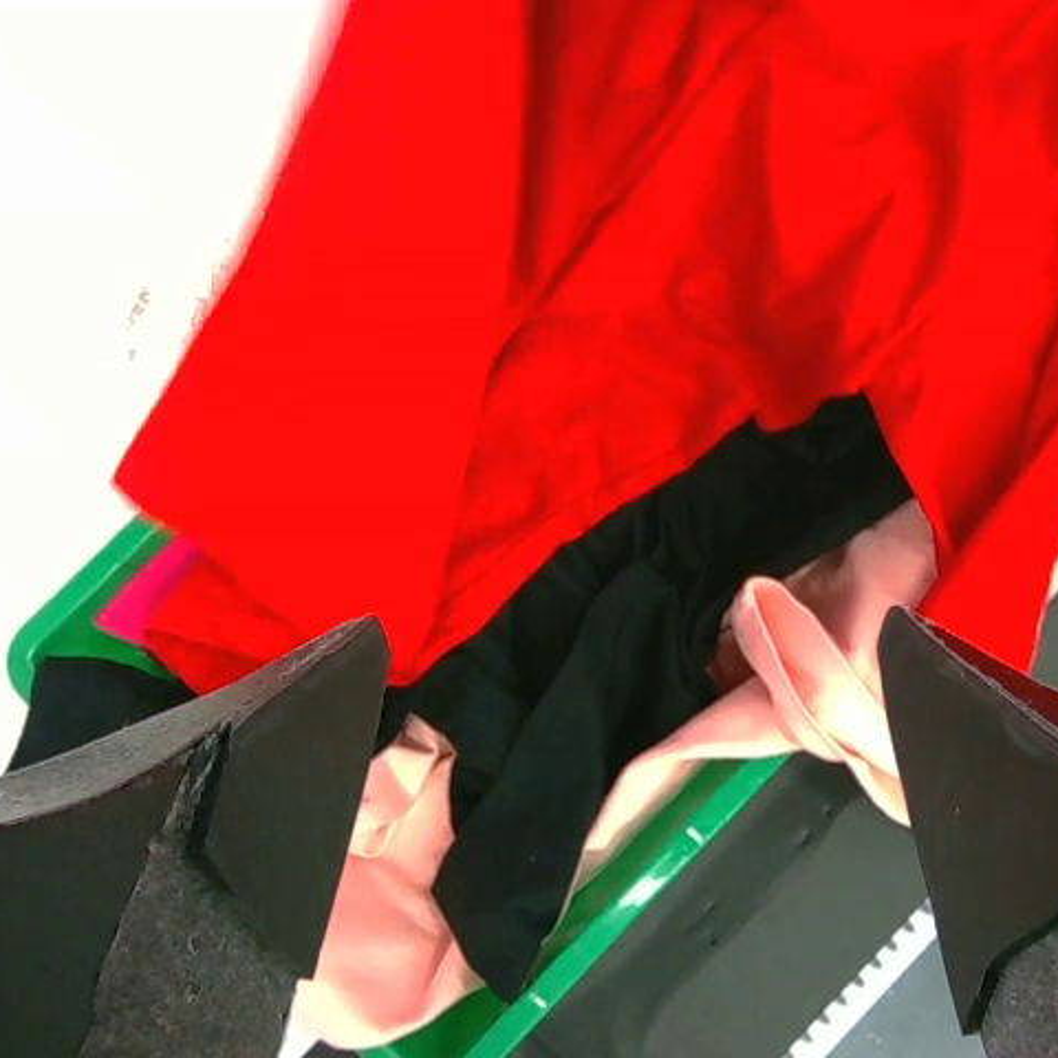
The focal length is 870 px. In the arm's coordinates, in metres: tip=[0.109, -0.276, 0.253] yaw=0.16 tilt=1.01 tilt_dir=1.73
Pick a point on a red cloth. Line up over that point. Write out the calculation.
Red cloth: at (785, 230)
Going straight down, the gripper lands at: (632, 645)
Error right in the image ≈ 0.058 m
Error up in the image ≈ 0.155 m
Image right, in the arm's axes = (cos(yaw), sin(yaw)) = (cos(0.16), sin(0.16)) = (0.987, 0.159)
Image up, in the arm's axes = (-sin(yaw), cos(yaw)) = (-0.159, 0.987)
Move = error right * image right + error up * image up = 0.058 * (0.987, 0.159) + 0.155 * (-0.159, 0.987) = (0.033, 0.162) m
Goal = tip + move = (0.109, -0.276) + (0.033, 0.162) = (0.142, -0.114) m
Length of the move = sqrt(0.033^2 + 0.162^2) = 0.165 m
Already lined up (within 0.02 m)? 0.165 >= 0.02, so no
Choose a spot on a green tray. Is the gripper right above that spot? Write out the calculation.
Green tray: at (486, 1026)
Going straight down, the gripper lands at: (632, 645)
Error right in the image ≈ -0.055 m
Error up in the image ≈ -0.141 m
Image right, in the arm's axes = (cos(yaw), sin(yaw)) = (cos(0.16), sin(0.16)) = (0.987, 0.159)
Image up, in the arm's axes = (-sin(yaw), cos(yaw)) = (-0.159, 0.987)
Move = error right * image right + error up * image up = -0.055 * (0.987, 0.159) + (-0.141) * (-0.159, 0.987) = (-0.032, -0.148) m
Goal = tip + move = (0.109, -0.276) + (-0.032, -0.148) = (0.077, -0.424) m
Length of the move = sqrt((-0.032)^2 + (-0.148)^2) = 0.151 m
Lined up (within 0.02 m)? 0.151 >= 0.02, so no
